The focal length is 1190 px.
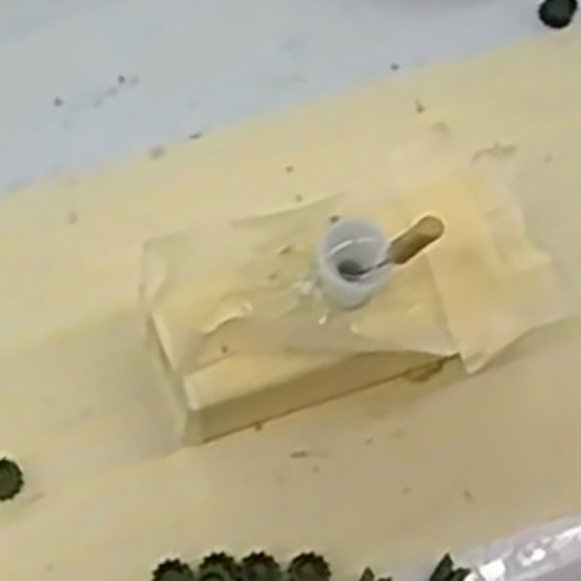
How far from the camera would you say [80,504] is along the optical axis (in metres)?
0.256

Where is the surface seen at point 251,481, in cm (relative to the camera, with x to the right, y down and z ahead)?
(-0.9, 4.2, 26.1)

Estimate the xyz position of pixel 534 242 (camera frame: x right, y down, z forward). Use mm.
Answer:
(50, -10, 250)

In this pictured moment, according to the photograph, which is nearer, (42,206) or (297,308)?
(297,308)

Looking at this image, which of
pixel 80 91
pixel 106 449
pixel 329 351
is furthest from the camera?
pixel 80 91

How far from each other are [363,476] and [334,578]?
0.075 ft

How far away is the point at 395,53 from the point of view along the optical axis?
299mm

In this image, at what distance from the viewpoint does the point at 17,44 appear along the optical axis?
29.2cm

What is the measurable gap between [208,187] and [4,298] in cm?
5.5

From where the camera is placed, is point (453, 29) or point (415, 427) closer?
point (415, 427)

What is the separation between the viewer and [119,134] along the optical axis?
286 millimetres

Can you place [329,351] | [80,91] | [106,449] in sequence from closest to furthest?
[329,351] < [106,449] < [80,91]

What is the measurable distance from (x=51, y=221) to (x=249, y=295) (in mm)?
63

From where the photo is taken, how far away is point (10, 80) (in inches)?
11.36

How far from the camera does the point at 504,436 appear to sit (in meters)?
0.271

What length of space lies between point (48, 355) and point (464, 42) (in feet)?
0.426

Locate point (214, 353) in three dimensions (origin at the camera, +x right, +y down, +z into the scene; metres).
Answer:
(-0.015, 0.012, 0.234)

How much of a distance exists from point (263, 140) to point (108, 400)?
0.074 metres

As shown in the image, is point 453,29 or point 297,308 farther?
point 453,29

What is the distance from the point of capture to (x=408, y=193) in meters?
0.251

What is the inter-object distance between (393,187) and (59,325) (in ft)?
0.269

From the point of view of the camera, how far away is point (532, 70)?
11.76 inches

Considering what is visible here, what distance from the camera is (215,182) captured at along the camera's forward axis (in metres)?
0.284
